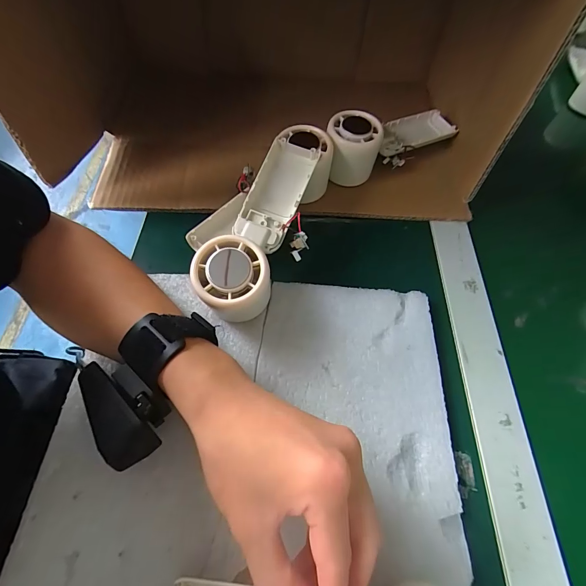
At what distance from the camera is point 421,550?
21.4 centimetres

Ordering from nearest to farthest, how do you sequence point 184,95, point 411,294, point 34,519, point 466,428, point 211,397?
point 211,397 < point 34,519 < point 466,428 < point 411,294 < point 184,95

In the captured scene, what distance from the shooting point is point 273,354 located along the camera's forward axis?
0.271 m

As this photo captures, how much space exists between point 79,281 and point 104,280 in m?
0.015

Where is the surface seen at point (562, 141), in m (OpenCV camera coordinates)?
(0.427, -0.240, 0.541)

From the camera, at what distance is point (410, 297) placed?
307mm

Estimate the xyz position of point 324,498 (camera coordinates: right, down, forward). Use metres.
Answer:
(0.014, 0.091, 0.151)

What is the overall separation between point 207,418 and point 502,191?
622 mm

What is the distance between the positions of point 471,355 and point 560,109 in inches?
19.54

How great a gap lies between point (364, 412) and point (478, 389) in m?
0.103

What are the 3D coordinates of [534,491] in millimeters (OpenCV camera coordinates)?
(170, 140, 241)

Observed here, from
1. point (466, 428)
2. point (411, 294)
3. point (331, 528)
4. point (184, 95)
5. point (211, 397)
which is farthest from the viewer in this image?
point (184, 95)

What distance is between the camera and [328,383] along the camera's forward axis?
26.4 cm

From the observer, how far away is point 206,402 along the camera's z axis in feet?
0.603

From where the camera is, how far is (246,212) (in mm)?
292

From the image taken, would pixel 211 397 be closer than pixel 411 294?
Yes

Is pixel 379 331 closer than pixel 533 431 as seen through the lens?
Yes

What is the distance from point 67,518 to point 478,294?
1.192 feet

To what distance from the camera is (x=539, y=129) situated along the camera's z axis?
55.8 centimetres

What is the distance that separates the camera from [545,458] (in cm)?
54.9

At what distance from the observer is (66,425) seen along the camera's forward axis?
0.791 feet

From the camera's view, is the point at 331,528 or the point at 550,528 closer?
the point at 331,528

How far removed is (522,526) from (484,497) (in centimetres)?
2.6
